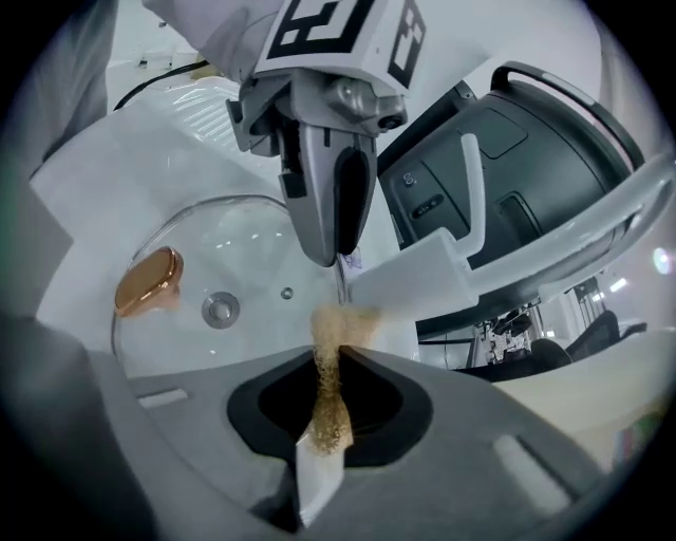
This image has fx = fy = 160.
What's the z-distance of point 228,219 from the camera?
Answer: approximately 0.253 metres
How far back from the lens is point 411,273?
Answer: approximately 0.097 metres
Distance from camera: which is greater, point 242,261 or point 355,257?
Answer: point 242,261
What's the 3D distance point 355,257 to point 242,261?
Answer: approximately 0.192 metres
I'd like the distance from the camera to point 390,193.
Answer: approximately 0.455 metres
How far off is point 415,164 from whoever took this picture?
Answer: approximately 0.398 metres
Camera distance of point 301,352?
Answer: approximately 0.090 metres
